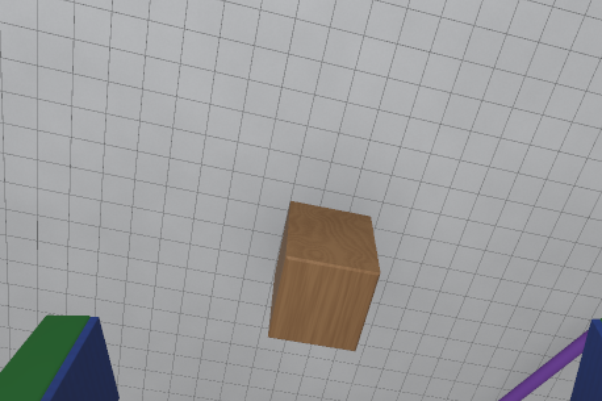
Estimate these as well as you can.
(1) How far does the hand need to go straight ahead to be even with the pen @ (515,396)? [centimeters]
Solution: About 15.7 cm
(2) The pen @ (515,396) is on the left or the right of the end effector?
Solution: Right
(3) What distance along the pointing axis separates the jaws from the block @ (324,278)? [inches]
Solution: About 4.3 in
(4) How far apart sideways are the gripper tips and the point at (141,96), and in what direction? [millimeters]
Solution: 85 mm left
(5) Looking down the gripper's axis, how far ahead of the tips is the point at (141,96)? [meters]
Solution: About 0.157 m
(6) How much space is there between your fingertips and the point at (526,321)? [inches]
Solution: About 8.8 in
